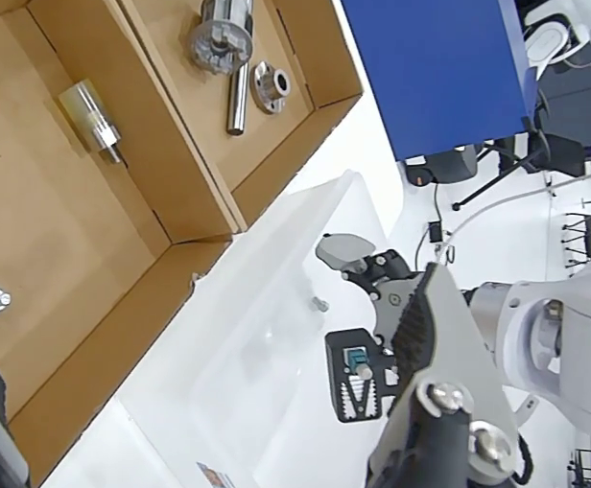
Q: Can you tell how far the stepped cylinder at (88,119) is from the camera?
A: The camera is 0.288 metres from the stepped cylinder at (88,119).
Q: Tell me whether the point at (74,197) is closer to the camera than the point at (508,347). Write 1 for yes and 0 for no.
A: 1
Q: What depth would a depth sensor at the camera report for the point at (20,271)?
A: Roughly 0.253 metres.
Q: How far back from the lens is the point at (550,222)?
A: Somewhere near 6.249 metres.
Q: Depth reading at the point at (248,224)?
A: 0.362 metres.
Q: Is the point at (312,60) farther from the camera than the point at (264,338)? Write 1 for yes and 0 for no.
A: 1
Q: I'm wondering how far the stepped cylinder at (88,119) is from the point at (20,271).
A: Around 0.112 metres.
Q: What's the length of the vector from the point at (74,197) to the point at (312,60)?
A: ~0.381 metres
